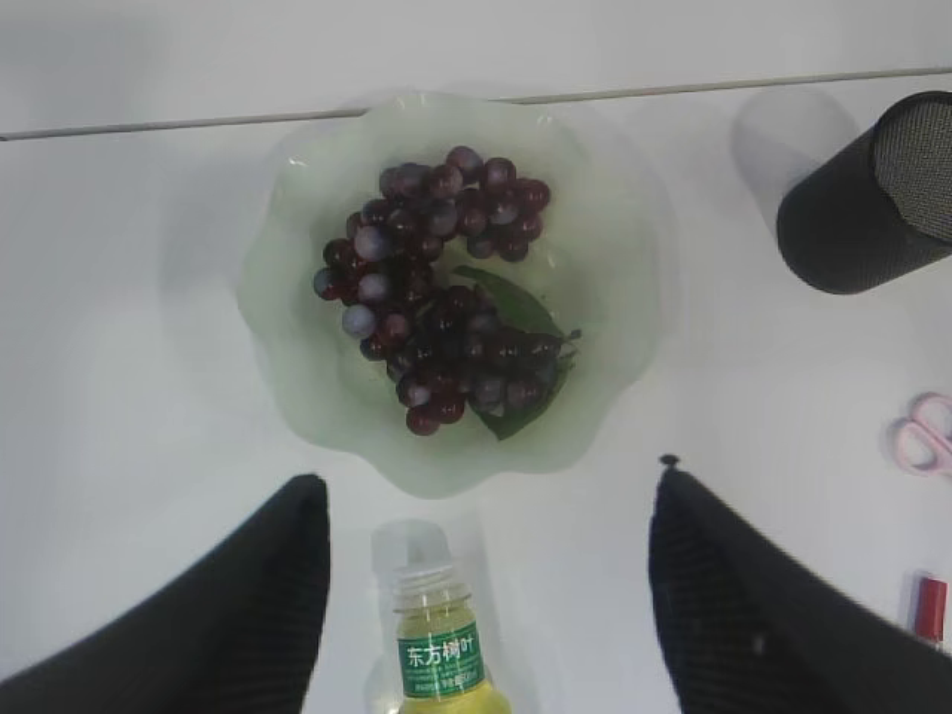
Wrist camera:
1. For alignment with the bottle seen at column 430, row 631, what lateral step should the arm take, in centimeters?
2.5 cm left
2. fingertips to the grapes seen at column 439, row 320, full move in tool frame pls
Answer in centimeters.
2.3 cm left, 5.7 cm down and 25.4 cm forward
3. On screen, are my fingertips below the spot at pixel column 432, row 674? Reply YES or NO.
NO
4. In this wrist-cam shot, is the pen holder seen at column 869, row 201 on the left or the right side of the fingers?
right
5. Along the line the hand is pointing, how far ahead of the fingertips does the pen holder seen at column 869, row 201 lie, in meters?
0.266 m
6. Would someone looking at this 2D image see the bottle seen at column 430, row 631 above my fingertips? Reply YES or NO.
NO
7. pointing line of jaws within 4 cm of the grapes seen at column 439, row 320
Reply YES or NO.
NO
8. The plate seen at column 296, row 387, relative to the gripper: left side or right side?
left
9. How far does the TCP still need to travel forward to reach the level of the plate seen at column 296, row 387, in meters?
0.239 m
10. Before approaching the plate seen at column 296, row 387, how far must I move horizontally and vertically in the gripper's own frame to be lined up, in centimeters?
9.6 cm left and 8.8 cm down
